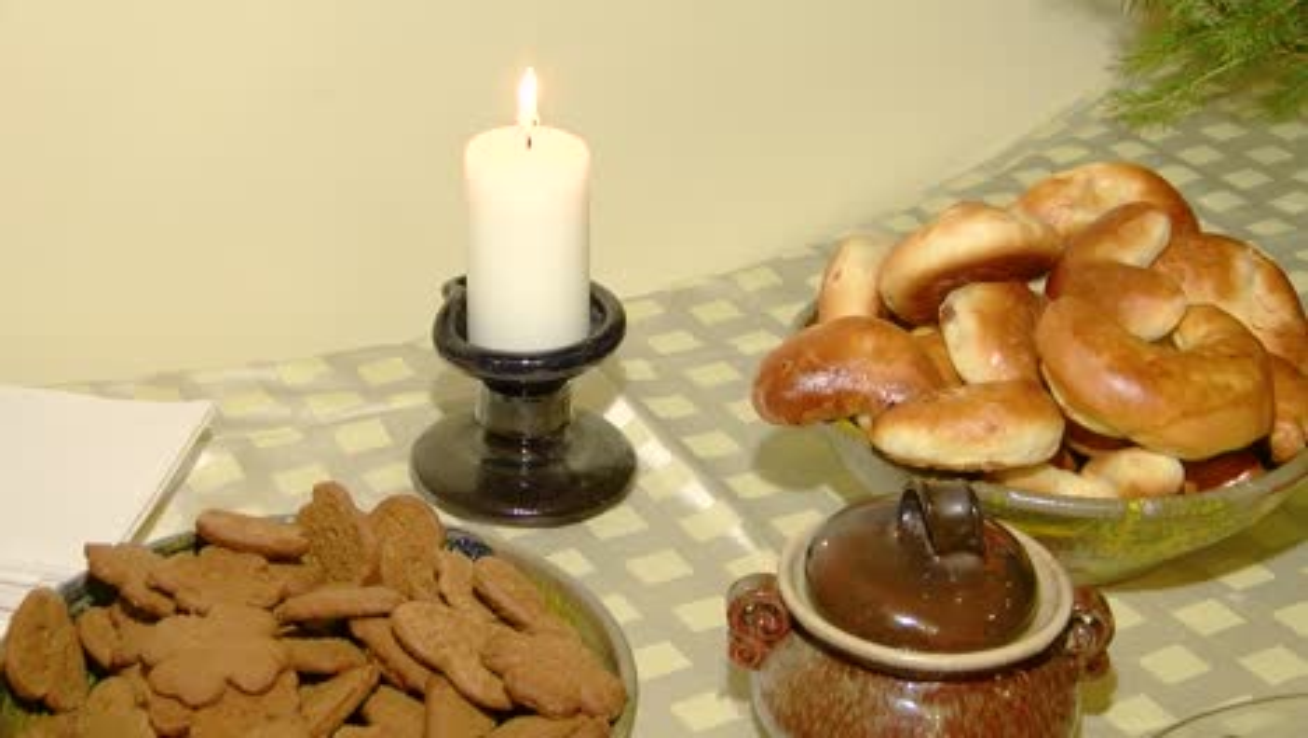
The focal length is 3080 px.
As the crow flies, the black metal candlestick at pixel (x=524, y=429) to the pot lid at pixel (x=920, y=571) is 0.37 meters.
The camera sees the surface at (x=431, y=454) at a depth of 1.53 meters.
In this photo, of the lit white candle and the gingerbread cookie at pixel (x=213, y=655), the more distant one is the lit white candle.
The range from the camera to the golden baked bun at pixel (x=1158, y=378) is 1.33 meters.
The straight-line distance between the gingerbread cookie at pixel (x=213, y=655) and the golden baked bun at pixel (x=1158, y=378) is 0.42 meters.
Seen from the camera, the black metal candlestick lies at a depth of 1.52 meters.
